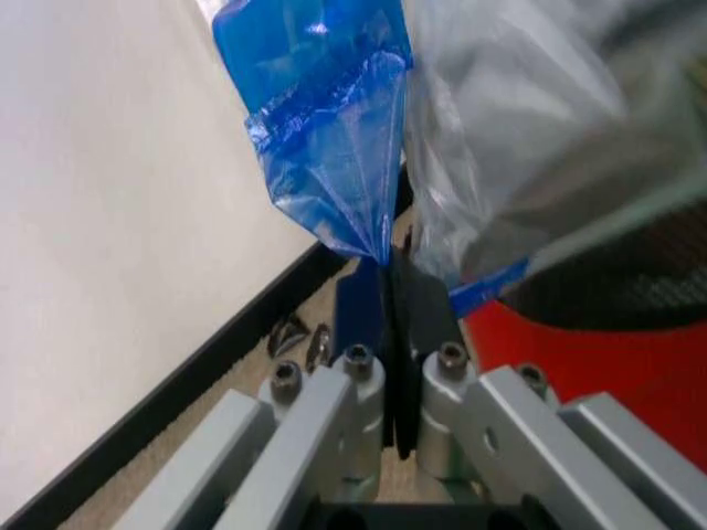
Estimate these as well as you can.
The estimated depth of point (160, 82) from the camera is 37.8 cm.
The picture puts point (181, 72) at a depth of 38.3 cm.
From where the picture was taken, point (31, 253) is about 38.1 cm away.
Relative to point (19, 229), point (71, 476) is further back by 10.7 cm.
